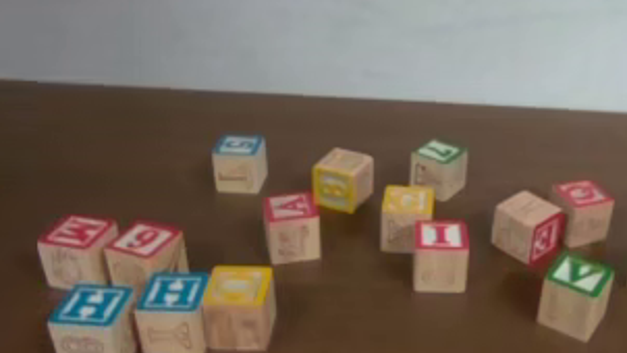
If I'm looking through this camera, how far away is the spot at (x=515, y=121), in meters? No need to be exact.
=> 0.59 meters.
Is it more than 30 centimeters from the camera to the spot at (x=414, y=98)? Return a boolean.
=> True
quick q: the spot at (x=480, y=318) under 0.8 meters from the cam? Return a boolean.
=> True
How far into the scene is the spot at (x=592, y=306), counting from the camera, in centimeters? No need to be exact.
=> 33 centimeters.
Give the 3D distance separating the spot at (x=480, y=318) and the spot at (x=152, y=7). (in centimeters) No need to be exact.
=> 43 centimeters.
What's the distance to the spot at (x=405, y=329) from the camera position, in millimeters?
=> 362 millimeters.
